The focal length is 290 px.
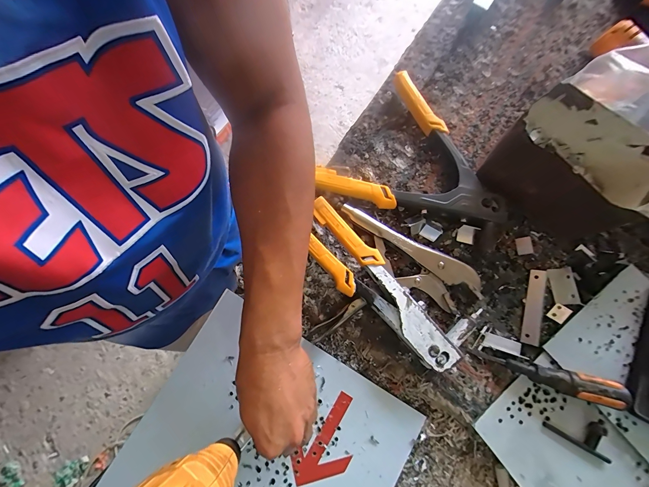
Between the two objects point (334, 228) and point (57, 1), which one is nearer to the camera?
point (57, 1)

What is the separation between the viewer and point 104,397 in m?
1.152

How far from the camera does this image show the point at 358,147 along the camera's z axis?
0.413 m

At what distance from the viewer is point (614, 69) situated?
31.1 centimetres

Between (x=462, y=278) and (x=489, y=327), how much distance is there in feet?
0.228

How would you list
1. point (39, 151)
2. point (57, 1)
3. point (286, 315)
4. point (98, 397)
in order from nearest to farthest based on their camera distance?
1. point (57, 1)
2. point (39, 151)
3. point (286, 315)
4. point (98, 397)

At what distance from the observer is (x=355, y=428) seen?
1.097 ft

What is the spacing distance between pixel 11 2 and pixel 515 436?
1.705 feet

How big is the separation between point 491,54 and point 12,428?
1925mm

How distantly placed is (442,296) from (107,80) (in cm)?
36.5

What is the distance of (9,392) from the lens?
3.798 ft

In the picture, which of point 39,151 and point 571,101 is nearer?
point 39,151

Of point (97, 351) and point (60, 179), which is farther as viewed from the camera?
point (97, 351)

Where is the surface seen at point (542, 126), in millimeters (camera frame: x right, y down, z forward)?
(291, -156, 384)

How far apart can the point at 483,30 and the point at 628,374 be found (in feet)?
1.742

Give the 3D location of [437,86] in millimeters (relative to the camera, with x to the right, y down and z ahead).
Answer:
(169, -236, 432)

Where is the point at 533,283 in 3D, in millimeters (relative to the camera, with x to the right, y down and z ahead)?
(270, 52, 371)

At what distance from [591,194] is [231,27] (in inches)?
15.07

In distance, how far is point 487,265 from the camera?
374 mm

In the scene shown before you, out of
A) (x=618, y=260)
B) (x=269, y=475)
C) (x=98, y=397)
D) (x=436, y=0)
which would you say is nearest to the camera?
(x=269, y=475)

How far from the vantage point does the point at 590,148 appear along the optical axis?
1.209 feet

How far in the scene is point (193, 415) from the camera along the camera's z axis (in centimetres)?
33.7

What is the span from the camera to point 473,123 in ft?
1.377
